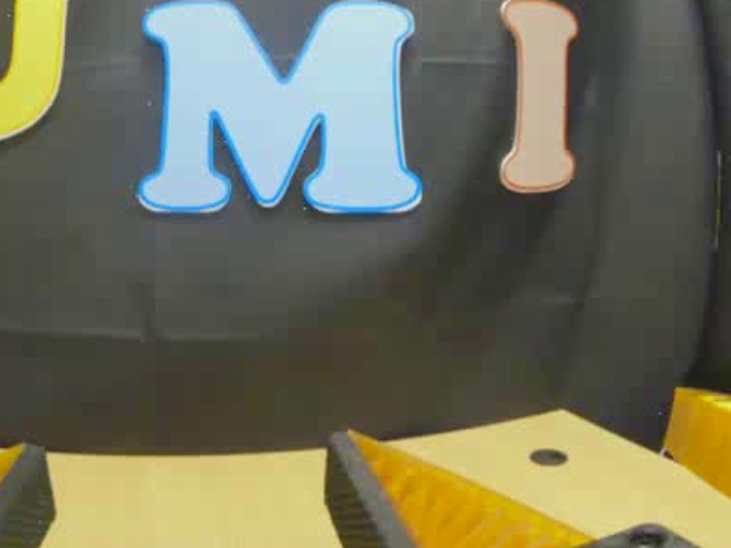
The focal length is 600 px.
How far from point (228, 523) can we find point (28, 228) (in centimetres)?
44.0

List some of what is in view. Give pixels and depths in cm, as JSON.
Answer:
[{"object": "table", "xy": [261, 535], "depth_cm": 56.8}]

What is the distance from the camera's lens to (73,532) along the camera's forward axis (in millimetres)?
506

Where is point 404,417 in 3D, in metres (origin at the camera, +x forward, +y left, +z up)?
(0.790, -0.062, -0.220)

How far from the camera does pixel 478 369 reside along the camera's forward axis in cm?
81.1

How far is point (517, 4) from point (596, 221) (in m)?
0.34

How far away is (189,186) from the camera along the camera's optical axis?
2.034 ft

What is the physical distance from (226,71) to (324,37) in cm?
12.5

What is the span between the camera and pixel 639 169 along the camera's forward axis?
0.73m

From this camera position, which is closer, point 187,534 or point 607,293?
point 187,534

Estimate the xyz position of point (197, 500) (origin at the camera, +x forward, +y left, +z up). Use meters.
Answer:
(0.618, 0.169, -0.301)

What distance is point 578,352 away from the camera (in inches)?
31.23

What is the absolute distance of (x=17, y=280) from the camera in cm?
59.1

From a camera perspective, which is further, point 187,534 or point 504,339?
point 504,339

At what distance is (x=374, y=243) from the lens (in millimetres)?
720

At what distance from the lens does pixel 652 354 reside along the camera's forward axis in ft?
2.52

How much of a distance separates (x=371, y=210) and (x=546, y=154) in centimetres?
25.9
